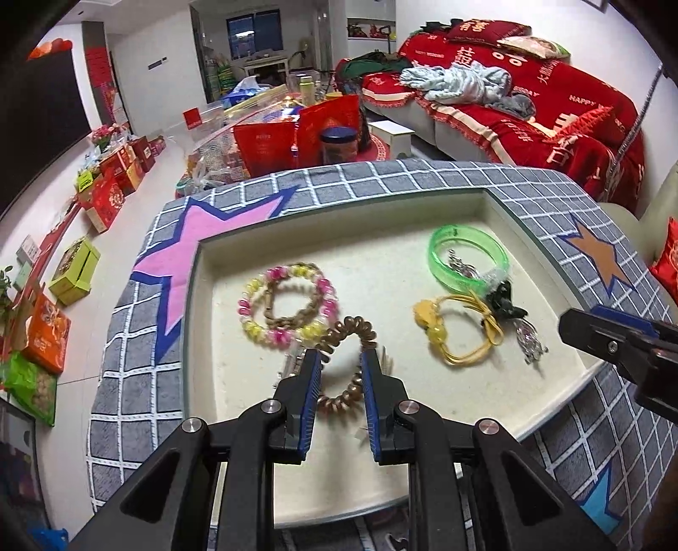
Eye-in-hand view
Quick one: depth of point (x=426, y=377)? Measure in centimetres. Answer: Seen from the camera, point (x=426, y=377) lies at a depth of 15.5 cm.
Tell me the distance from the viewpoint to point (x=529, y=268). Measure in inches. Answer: The distance between the lens and point (x=529, y=268) is 8.0 in.
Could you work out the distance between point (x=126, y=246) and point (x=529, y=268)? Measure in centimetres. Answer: Measured point to point, point (x=126, y=246) and point (x=529, y=268) are 177.6 cm apart.
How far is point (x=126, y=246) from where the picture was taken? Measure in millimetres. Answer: Relative to the camera, point (x=126, y=246) sits at a depth of 1159 mm.
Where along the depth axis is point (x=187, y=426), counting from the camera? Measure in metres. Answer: Along the camera's viewing axis, point (x=187, y=426) is 0.063 m out.
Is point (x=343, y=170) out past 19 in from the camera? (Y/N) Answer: N.
